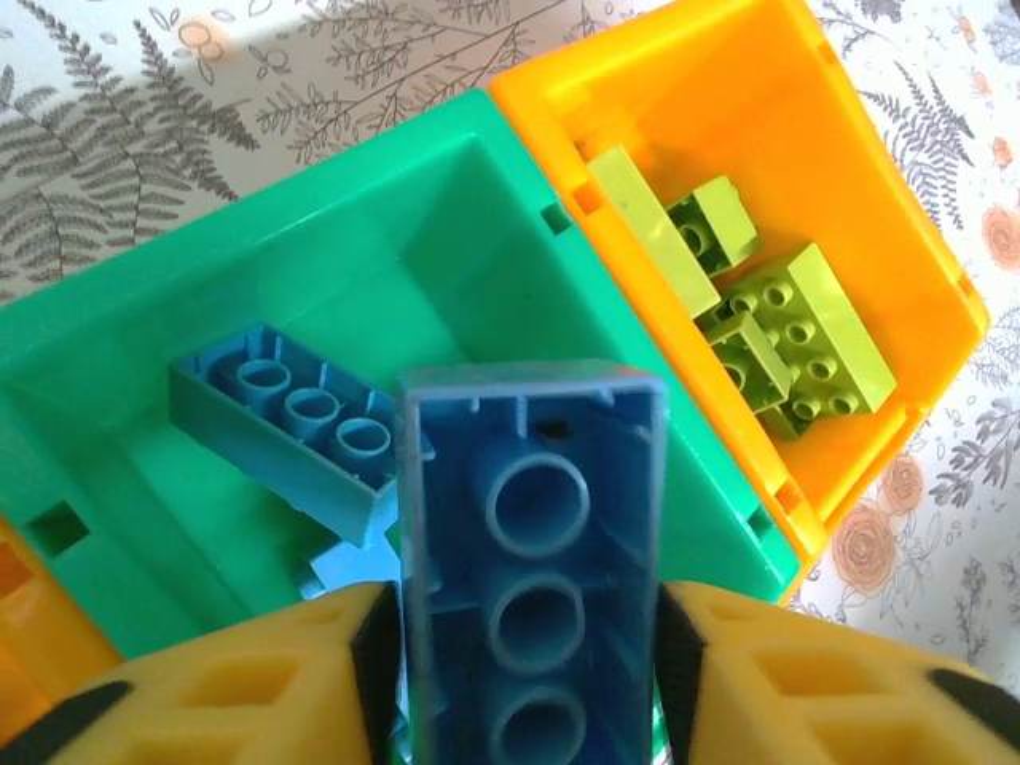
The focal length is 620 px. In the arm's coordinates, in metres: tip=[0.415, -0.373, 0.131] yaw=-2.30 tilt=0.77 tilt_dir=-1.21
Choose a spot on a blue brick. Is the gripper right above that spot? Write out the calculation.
Blue brick: at (534, 526)
Going straight down, the gripper lands at: (527, 610)
Gap right in the picture: about -0.002 m
Gap up in the picture: about 0.013 m
Picture right, in the arm's axes = (cos(yaw), sin(yaw)) = (cos(-2.30), sin(-2.30)) = (-0.666, -0.746)
Picture up, in the arm's axes = (-sin(yaw), cos(yaw)) = (0.746, -0.666)
Move = gap right * picture right + gap up * picture up = -0.002 * (-0.666, -0.746) + 0.013 * (0.746, -0.666) = (0.011, -0.007) m
New position = tip + move = (0.415, -0.373) + (0.011, -0.007) = (0.426, -0.380) m
Length of the move = sqrt(0.011^2 + (-0.007)^2) = 0.013 m
Lined up (within 0.02 m)? 0.013 < 0.02, so yes
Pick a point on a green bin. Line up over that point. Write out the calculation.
Green bin: at (415, 223)
Going straight down, the gripper lands at: (527, 610)
Gap right in the picture: about -0.002 m
Gap up in the picture: about 0.094 m
Picture right, in the arm's axes = (cos(yaw), sin(yaw)) = (cos(-2.30), sin(-2.30)) = (-0.666, -0.746)
Picture up, in the arm's axes = (-sin(yaw), cos(yaw)) = (0.746, -0.666)
Move = gap right * picture right + gap up * picture up = -0.002 * (-0.666, -0.746) + 0.094 * (0.746, -0.666) = (0.071, -0.061) m
New position = tip + move = (0.415, -0.373) + (0.071, -0.061) = (0.486, -0.434) m
Length of the move = sqrt(0.071^2 + (-0.061)^2) = 0.094 m
Lined up before the move (within 0.02 m)? 0.094 >= 0.02, so no
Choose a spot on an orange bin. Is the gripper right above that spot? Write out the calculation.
Orange bin: at (765, 112)
Going straight down, the gripper lands at: (527, 610)
Gap right in the picture: about 0.113 m
Gap up in the picture: about 0.147 m
Picture right, in the arm's axes = (cos(yaw), sin(yaw)) = (cos(-2.30), sin(-2.30)) = (-0.666, -0.746)
Picture up, in the arm's axes = (-sin(yaw), cos(yaw)) = (0.746, -0.666)
Move = gap right * picture right + gap up * picture up = 0.113 * (-0.666, -0.746) + 0.147 * (0.746, -0.666) = (0.034, -0.182) m
New position = tip + move = (0.415, -0.373) + (0.034, -0.182) = (0.449, -0.555) m
Length of the move = sqrt(0.034^2 + (-0.182)^2) = 0.185 m
Lined up (within 0.02 m)? 0.185 >= 0.02, so no
